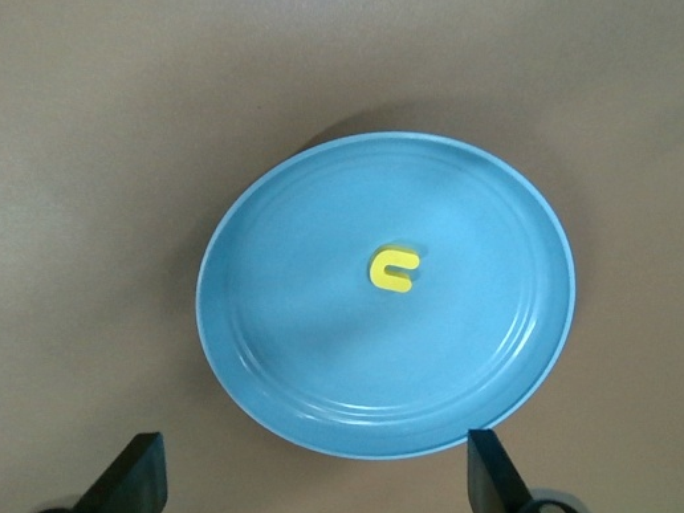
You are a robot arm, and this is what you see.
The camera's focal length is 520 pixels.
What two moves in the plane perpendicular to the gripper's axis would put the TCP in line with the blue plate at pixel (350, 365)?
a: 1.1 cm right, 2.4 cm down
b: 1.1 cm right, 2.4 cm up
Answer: a
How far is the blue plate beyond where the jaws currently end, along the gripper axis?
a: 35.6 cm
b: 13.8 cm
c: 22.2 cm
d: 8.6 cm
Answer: b
